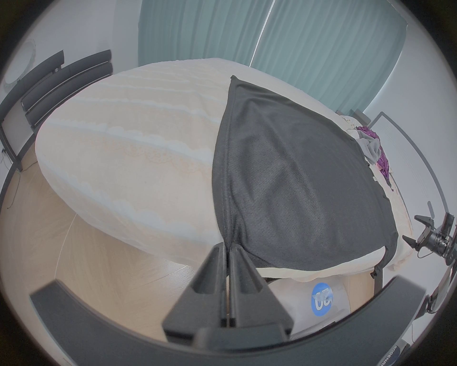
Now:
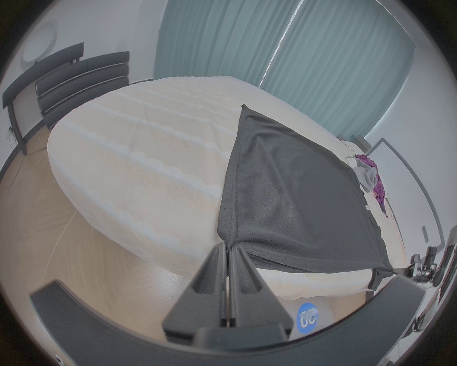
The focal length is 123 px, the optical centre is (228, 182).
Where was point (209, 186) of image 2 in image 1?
[196, 150]
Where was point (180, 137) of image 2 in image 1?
[163, 107]
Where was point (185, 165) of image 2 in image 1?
[167, 132]
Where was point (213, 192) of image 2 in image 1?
[202, 156]
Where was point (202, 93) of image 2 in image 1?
[188, 71]
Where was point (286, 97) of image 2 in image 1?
[279, 74]
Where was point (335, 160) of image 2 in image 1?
[336, 129]
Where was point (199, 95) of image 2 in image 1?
[183, 73]
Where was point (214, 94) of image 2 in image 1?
[200, 71]
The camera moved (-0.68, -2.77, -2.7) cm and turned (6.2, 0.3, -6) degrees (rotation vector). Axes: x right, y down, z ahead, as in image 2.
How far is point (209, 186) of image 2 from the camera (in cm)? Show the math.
Same point in image 1: (196, 150)
Lens distortion: small
Without the rotation = (196, 150) rotated by (-6.2, -0.3, 6) degrees = (199, 161)
Disparity in y = 161 - 186 = -25 px
Pixels from centre = 161 - 182 = -21 px
Depth = (focal length * move down - pixels from centre * move ahead) / disparity = (123 * (-2.77) - (-21) * (-2.7)) / (-25) = (-340.71 - 56.7) / (-25) = -397.41 / (-25) = 15.9 cm
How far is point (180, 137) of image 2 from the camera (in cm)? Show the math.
Same point in image 1: (163, 107)
Lens distortion: too large to triangulate
Estimated depth ~ 18.7 cm
